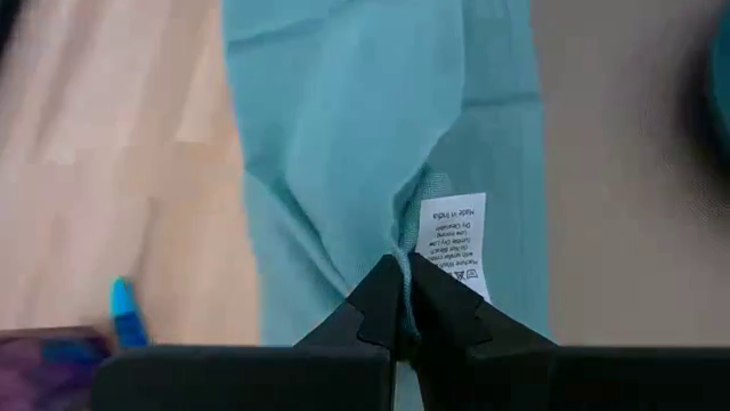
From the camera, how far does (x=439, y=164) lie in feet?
0.783

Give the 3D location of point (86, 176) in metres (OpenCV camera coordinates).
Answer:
(-0.223, -0.026, 0.289)

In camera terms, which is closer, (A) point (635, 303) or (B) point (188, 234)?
(A) point (635, 303)

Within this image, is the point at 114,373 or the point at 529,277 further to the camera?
the point at 529,277

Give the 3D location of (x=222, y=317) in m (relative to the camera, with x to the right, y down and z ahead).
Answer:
(-0.100, 0.075, 0.254)

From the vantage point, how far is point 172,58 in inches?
11.57

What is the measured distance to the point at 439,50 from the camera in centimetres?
24.0

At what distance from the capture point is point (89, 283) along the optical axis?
274 millimetres

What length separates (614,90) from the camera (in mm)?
237

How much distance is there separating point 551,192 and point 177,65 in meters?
0.294

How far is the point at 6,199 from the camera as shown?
0.297 metres

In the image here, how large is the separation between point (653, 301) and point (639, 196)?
2.48 inches

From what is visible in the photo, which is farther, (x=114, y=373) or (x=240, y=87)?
(x=240, y=87)

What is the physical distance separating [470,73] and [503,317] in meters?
0.215

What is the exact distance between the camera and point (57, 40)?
31.4 centimetres

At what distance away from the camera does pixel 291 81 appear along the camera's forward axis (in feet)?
0.847

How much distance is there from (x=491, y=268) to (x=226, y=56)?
242 mm

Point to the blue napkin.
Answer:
(376, 126)
